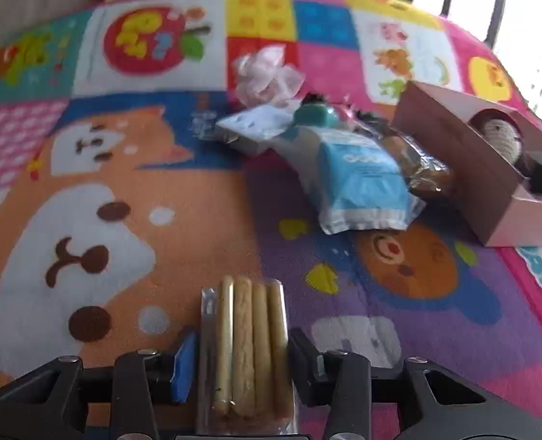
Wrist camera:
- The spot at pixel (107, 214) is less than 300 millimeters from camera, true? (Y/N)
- Y.
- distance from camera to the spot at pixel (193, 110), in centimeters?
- Estimated at 36.3 centimeters.
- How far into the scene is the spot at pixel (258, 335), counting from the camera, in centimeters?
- Approximately 13.0 centimeters.
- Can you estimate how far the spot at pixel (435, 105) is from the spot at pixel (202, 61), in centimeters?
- I get 28.7 centimeters.
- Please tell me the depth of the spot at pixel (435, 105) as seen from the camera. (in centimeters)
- Roughly 30.8 centimeters.
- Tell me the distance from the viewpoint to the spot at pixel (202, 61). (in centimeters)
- Estimated at 42.8 centimeters.
